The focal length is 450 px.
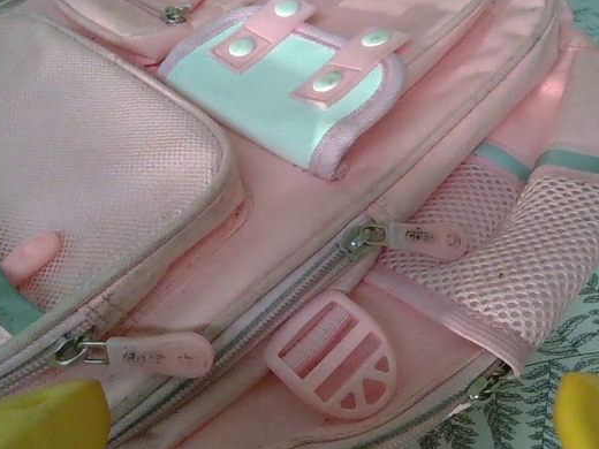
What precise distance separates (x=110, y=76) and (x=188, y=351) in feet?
0.464

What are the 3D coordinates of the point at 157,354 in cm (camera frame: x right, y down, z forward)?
(-4.0, 3.7, 13.0)

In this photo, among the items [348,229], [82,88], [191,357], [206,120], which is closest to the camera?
[191,357]

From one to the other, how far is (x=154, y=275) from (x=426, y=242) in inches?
3.63

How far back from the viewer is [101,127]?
191 mm

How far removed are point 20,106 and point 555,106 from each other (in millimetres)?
243

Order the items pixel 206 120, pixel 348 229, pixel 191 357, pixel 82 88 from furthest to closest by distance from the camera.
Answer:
pixel 82 88, pixel 206 120, pixel 348 229, pixel 191 357

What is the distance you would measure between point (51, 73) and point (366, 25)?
154mm

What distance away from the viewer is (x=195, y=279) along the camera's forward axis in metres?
0.150

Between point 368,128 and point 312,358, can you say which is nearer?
point 312,358

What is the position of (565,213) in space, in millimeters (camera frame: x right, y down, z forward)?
(93, -4, 152)

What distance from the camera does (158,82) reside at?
0.204m

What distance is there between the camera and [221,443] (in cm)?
13.2

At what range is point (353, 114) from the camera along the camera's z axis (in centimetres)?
17.7

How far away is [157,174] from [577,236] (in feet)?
0.487

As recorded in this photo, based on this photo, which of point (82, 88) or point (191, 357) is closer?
point (191, 357)

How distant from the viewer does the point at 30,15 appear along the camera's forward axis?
10.01 inches

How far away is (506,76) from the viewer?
19.6cm

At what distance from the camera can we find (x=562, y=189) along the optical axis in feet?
0.518

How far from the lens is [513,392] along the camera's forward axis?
0.520 feet

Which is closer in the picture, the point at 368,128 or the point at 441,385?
the point at 441,385

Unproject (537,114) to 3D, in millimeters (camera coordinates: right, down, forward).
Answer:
(109, -50, 199)

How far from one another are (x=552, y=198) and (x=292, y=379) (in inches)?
4.39
